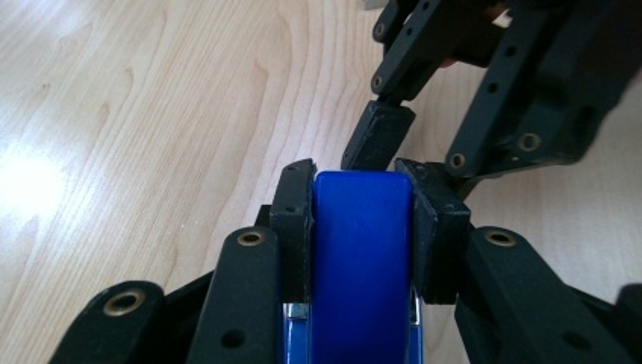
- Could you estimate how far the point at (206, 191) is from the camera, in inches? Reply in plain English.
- Relative to the camera, the point at (206, 191) sits at a depth of 7.3 inches.
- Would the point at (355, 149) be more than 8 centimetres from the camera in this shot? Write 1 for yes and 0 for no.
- 1
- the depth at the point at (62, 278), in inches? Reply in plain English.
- From the lens, the point at (62, 278) is about 6.7 inches away.
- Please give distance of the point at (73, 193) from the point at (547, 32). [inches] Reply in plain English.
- From the point at (73, 193) to the point at (547, 32) it is 9.3 inches.
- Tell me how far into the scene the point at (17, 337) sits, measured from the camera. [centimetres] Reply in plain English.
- Measured from the camera, the point at (17, 337) is 15.9 centimetres away.
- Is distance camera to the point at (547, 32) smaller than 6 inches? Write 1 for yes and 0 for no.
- 1
